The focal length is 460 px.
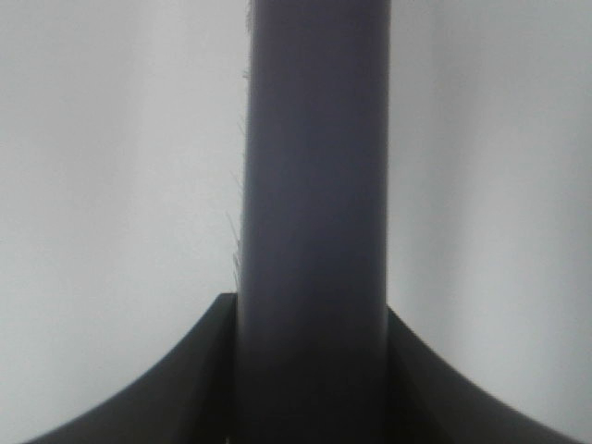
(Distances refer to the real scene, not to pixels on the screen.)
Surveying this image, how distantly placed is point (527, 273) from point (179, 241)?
219 mm

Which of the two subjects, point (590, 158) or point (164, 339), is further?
point (164, 339)

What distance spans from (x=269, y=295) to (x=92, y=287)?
269mm

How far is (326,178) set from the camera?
7.5 cm

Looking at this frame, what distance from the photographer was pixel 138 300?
1.011ft

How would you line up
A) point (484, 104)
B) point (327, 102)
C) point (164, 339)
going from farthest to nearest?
point (164, 339) → point (484, 104) → point (327, 102)

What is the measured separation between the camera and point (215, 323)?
0.321ft

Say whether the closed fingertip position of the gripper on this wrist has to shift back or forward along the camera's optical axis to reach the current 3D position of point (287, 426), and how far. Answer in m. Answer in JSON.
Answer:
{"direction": "back", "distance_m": 0.044}

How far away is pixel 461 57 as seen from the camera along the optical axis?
0.27m

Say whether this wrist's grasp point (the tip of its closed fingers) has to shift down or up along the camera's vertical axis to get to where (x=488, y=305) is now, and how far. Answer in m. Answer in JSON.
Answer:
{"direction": "down", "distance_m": 0.031}

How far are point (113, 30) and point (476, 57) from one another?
0.702 feet

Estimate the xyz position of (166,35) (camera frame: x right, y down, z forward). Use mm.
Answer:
(-77, -101, 277)

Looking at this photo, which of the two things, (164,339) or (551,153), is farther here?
(164,339)

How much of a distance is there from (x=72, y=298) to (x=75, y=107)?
125mm

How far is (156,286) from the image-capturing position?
1.003ft

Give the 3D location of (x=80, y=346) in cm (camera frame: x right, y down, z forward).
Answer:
(-14.6, 9.5, 31.8)

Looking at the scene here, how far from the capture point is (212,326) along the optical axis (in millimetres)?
96

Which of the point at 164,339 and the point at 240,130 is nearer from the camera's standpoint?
the point at 240,130

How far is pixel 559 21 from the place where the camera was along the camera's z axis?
262mm

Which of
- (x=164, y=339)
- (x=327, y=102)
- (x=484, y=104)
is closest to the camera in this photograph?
(x=327, y=102)

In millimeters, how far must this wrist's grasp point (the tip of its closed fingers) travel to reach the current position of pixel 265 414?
44

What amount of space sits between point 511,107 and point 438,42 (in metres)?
0.06

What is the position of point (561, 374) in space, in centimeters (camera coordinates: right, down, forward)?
(16.9, 10.7, 29.8)

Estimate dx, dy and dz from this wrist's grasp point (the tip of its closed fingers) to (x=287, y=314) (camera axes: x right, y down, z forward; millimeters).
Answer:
(-2, -14, -45)

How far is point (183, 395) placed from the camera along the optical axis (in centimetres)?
7.2

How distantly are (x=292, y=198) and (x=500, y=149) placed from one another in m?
0.24

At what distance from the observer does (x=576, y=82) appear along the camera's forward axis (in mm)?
267
